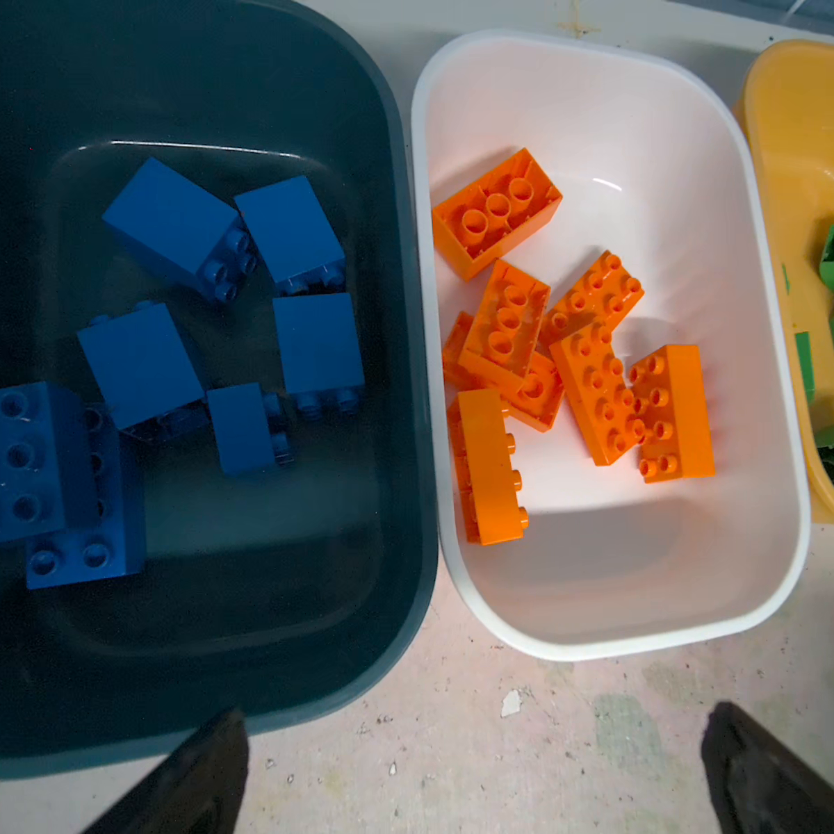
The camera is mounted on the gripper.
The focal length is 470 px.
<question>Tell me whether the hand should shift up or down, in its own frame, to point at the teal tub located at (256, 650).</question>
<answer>down</answer>
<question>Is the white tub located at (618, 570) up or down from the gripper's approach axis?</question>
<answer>down</answer>
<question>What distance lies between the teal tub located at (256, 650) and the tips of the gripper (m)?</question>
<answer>approx. 0.138 m</answer>
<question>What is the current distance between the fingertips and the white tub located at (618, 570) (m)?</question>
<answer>approx. 0.171 m</answer>
